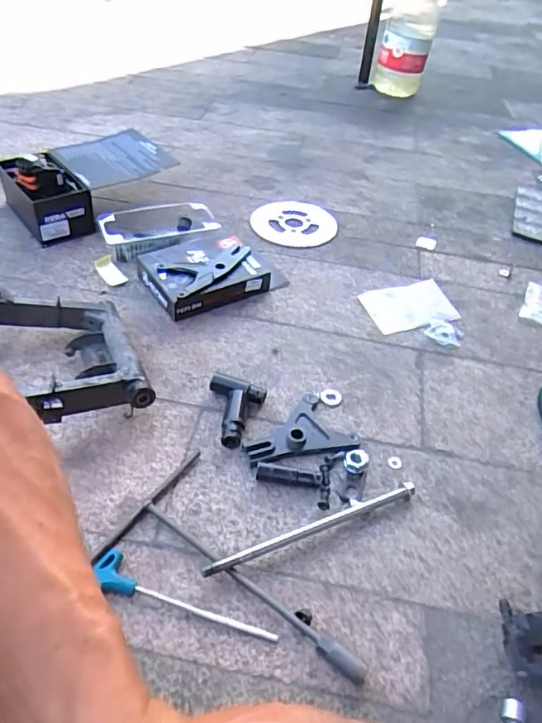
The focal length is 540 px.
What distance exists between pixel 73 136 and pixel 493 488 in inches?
45.98

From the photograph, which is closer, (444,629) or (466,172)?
(444,629)

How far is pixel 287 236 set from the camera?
1046 millimetres

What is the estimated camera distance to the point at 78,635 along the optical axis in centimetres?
21.6

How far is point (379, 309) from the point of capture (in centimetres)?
89.4

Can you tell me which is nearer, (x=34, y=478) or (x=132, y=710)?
(x=132, y=710)

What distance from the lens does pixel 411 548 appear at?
0.607 m

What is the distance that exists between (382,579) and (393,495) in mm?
97

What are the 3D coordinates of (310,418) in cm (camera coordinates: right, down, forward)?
(5.2, 7.5, 72.2)

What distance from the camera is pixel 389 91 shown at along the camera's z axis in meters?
1.640

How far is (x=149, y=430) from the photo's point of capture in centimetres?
69.1

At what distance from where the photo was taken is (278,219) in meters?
1.064

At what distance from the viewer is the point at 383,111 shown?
5.084ft

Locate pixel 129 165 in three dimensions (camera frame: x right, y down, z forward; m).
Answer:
(-0.266, -0.367, 1.005)

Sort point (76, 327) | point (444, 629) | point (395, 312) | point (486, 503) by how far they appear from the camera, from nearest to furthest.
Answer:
point (444, 629)
point (486, 503)
point (76, 327)
point (395, 312)

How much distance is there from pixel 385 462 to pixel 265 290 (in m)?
0.355

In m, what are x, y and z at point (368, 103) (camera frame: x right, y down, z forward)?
(0.289, -0.760, 1.579)

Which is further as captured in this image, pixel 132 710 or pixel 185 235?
pixel 185 235

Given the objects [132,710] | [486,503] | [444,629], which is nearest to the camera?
[132,710]

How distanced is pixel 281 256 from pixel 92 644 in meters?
0.833

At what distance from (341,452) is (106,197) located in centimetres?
71.2

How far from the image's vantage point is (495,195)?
1.217m

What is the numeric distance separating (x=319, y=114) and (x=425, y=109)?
1.123 feet
